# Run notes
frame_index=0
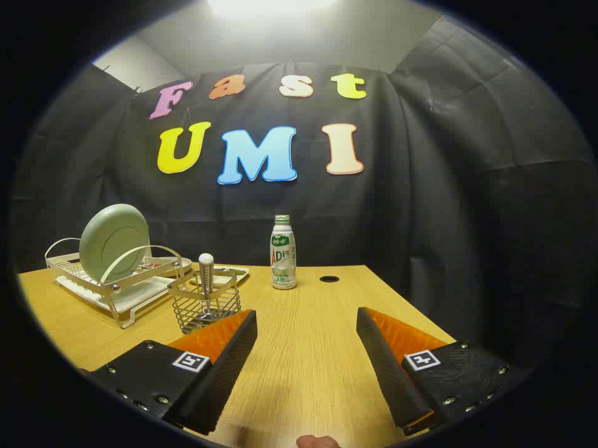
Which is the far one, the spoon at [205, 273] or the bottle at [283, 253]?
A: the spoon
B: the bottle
B: the bottle

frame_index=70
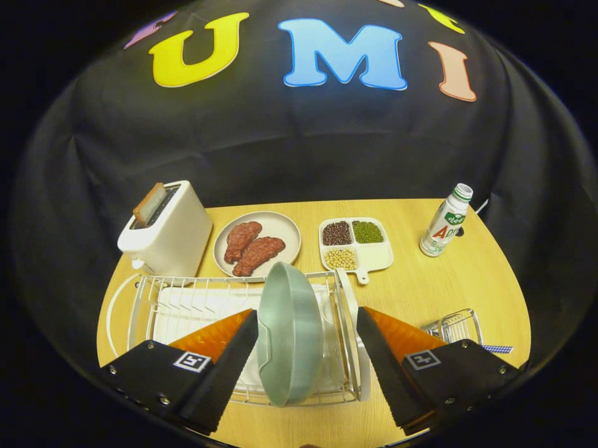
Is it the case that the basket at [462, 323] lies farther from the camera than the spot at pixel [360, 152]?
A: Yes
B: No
B: No

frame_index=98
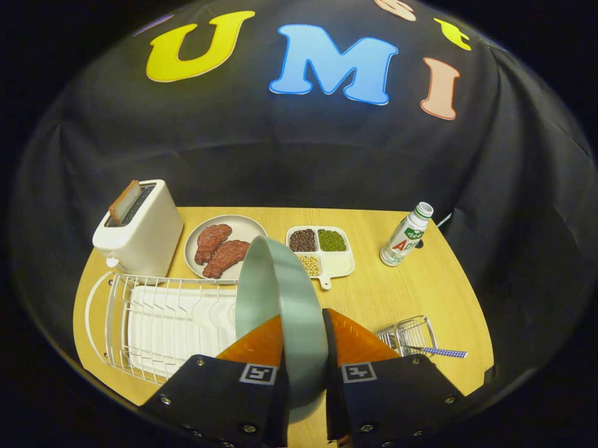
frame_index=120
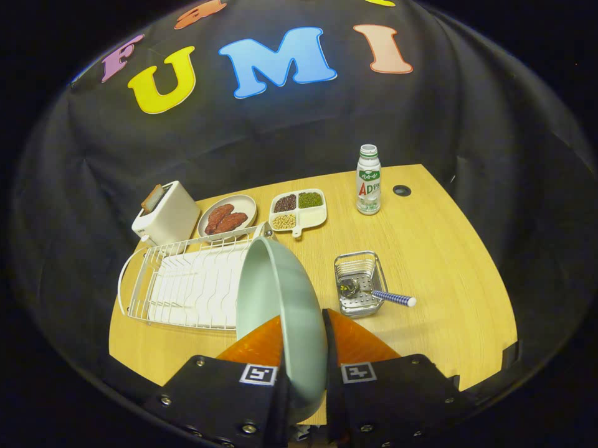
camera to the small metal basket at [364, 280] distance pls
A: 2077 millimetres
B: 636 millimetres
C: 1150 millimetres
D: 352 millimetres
D: 352 millimetres

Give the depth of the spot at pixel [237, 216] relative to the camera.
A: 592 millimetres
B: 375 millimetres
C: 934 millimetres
A: 592 millimetres

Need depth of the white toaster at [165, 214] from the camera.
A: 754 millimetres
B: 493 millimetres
B: 493 millimetres

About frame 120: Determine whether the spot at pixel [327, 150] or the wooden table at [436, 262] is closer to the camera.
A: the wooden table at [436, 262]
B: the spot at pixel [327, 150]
A: the wooden table at [436, 262]

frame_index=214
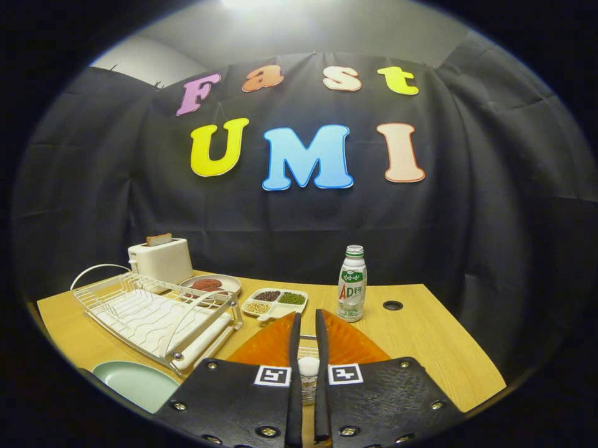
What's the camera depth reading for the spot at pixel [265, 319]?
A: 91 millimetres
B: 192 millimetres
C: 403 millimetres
C: 403 millimetres

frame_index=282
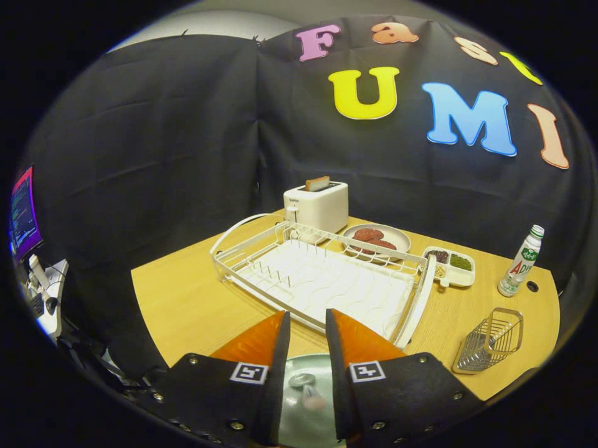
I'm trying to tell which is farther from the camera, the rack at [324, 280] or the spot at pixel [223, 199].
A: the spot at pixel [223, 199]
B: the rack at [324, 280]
A: the spot at pixel [223, 199]

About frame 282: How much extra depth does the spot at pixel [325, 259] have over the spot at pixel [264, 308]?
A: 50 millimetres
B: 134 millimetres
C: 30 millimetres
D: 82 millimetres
B: 134 millimetres

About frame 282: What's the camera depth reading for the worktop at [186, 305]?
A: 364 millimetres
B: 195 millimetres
A: 364 millimetres

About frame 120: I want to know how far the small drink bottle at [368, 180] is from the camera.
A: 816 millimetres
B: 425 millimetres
B: 425 millimetres

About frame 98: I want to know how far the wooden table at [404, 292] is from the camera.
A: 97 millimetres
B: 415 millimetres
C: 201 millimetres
B: 415 millimetres

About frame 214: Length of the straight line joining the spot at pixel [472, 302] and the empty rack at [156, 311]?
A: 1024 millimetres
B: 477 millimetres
A: 1024 millimetres

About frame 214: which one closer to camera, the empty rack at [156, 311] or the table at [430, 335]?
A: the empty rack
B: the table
B: the table

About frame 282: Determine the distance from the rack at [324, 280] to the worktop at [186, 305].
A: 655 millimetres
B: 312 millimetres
B: 312 millimetres

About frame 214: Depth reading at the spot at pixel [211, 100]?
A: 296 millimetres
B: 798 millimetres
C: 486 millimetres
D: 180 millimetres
B: 798 millimetres

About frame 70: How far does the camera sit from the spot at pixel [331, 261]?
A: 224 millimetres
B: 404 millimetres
B: 404 millimetres

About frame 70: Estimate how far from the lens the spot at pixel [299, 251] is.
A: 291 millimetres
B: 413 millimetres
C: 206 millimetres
B: 413 millimetres

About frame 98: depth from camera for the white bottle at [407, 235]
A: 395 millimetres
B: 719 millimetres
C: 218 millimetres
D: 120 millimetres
A: 395 millimetres

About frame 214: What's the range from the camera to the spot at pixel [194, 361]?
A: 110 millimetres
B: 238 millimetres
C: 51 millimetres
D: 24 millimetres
B: 238 millimetres

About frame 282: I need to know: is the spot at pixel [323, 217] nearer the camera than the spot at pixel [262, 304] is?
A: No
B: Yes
A: No

